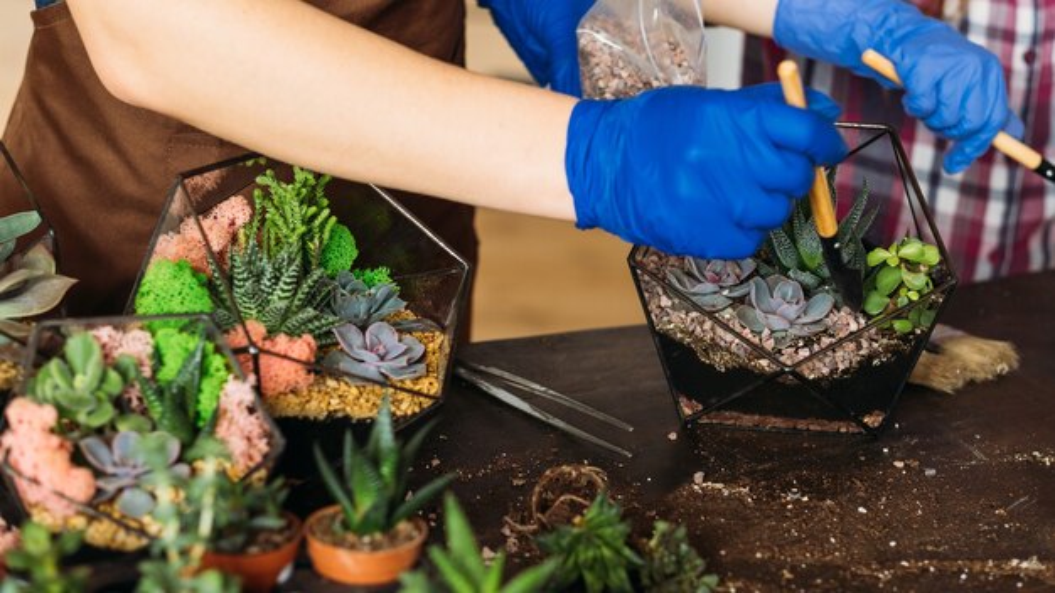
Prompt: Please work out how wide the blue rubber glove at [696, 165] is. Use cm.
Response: 10.0 centimeters.

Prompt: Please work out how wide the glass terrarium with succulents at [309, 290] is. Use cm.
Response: 19.4 centimeters.

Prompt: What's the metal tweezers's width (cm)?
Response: 2.2 centimeters.

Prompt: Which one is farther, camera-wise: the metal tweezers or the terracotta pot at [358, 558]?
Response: The metal tweezers.

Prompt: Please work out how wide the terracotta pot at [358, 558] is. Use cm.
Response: 5.3 centimeters.

